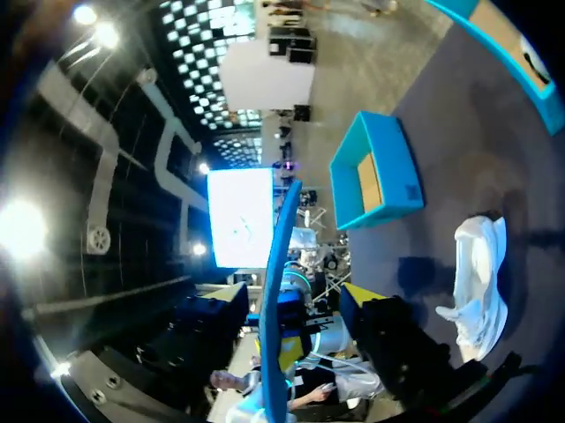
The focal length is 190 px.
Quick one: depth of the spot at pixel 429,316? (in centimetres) Looks like 34.8 centimetres.
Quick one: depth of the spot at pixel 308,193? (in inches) That's 193.6 inches.
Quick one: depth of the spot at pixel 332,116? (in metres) It's roughly 3.215 metres from the lens.
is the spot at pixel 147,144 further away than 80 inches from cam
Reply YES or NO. YES
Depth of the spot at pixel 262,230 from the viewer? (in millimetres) It's about 1808 millimetres away.
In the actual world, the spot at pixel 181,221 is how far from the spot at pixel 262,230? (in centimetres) Around 522.2 centimetres.
